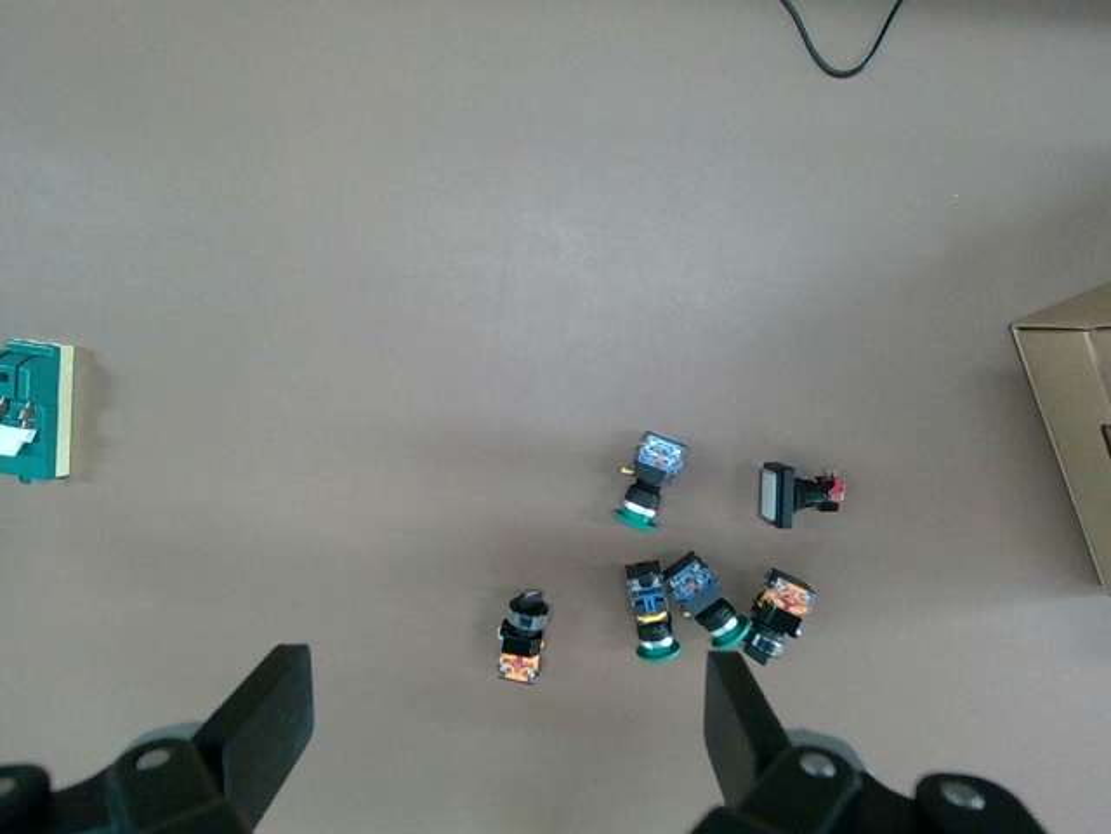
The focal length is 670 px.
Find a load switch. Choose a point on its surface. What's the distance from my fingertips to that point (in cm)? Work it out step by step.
Where the fingertips would meet: at (515, 664), depth ≈ 16.4 cm
Load switch: at (37, 410), depth ≈ 56.9 cm
Forward = object depth − fingertip depth = 56.9 − 16.4 = 40.5 cm
Right of the fingertips ≈ -43.7 cm
Down from the fingertips ≈ -6.7 cm
Straight-line distance = √(forward² + right² + down²) = √(40.5² + (-43.7)² + (-6.7)²) = 60.0 cm
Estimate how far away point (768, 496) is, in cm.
55.6
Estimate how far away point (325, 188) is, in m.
0.56
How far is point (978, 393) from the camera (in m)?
0.55
